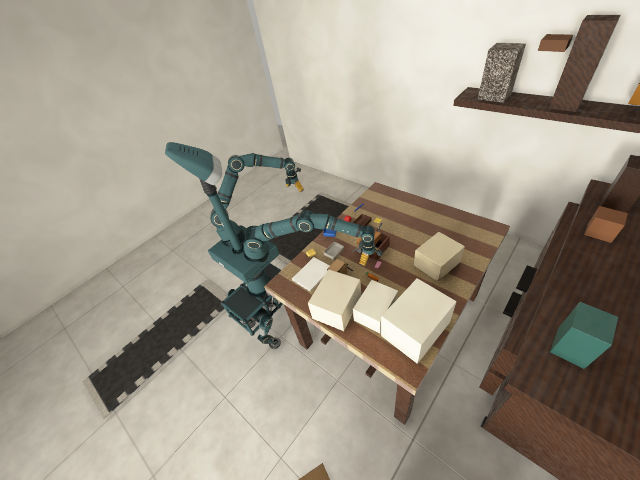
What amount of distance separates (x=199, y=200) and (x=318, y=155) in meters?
1.688

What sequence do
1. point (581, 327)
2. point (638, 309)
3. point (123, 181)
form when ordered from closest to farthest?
point (581, 327) → point (638, 309) → point (123, 181)

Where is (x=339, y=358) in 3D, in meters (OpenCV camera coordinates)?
(0.150, 0.914, 2.355)

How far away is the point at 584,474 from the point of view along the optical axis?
1.475 metres

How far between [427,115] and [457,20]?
28.75 inches

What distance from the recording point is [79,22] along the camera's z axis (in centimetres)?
253.7

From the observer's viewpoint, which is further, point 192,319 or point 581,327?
point 192,319

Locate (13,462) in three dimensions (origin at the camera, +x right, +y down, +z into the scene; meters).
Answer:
(-2.169, 1.574, 2.161)

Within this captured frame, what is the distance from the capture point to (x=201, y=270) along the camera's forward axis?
126.85 inches

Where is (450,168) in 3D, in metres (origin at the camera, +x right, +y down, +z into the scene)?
(1.259, -0.690, 2.946)

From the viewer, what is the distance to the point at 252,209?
3843mm

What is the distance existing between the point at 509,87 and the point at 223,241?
2.218m

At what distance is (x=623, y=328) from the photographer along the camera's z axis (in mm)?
1431

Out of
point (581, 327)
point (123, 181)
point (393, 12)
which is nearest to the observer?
point (581, 327)

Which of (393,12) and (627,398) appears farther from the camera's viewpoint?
(393,12)

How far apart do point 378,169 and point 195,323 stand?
2518mm

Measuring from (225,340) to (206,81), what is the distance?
2880 mm

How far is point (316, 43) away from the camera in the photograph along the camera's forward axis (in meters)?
3.046

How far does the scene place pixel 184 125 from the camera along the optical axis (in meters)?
3.518

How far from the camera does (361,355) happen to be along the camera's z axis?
5.163 feet

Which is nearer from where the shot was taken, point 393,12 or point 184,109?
point 393,12

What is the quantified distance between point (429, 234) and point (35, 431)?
127.57 inches

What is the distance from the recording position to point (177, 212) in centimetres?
386.5
